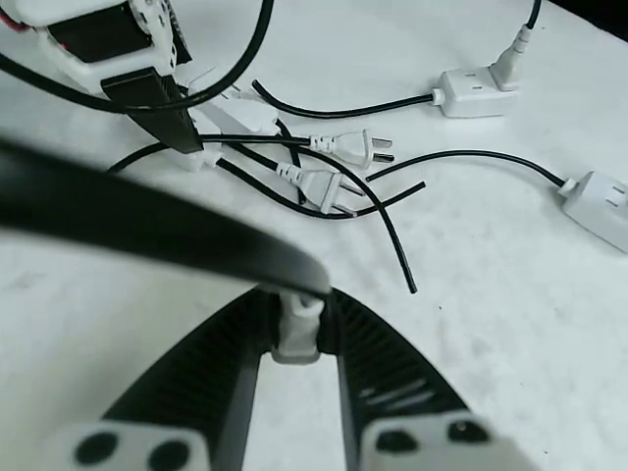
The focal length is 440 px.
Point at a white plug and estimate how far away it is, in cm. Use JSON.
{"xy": [596, 203], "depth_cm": 25.7}
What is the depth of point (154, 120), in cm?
19.9
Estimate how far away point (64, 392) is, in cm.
20.4
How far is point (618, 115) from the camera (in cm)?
32.2
